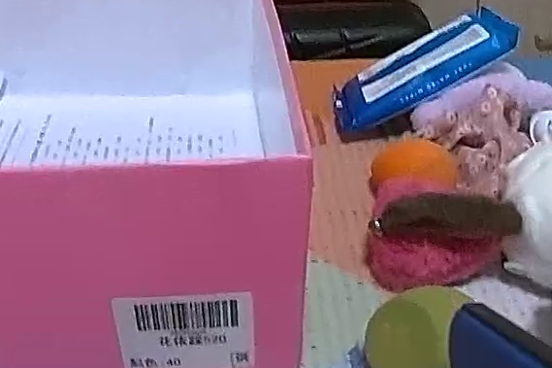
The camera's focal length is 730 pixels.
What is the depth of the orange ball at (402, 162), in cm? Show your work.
Real span: about 4.6 cm
Endpoints: (371, 163), (455, 162)
Apparent span = sqrt((455 - 371)^2 + (163 - 162)^2) = 84 px
Depth = focal length * real span / apparent span = 730 * 4.6 / 84 = 40.0 cm
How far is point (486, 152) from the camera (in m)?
0.385
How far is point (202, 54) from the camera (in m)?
0.510
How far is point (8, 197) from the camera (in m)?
0.231
